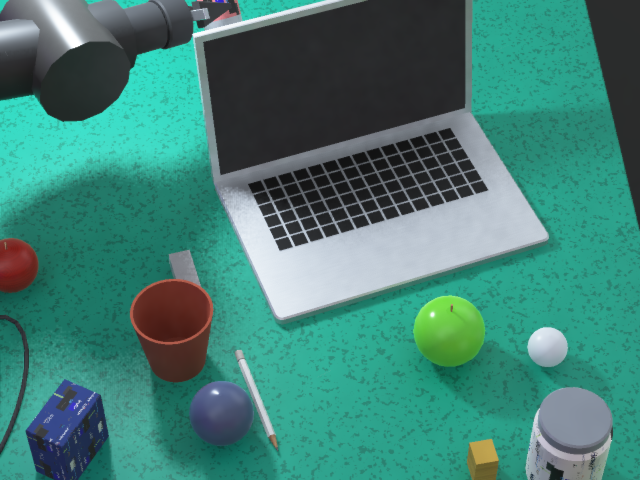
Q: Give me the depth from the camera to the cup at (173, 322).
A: about 1.65 m
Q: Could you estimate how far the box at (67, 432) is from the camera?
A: about 1.50 m
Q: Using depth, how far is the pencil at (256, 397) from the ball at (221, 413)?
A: about 0.08 m
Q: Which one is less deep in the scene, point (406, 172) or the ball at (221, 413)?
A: the ball at (221, 413)
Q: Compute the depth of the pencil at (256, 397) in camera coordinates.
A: about 1.61 m
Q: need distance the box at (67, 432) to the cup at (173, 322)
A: about 0.20 m
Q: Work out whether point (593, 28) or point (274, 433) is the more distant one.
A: point (593, 28)
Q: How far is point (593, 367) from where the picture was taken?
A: about 1.64 m
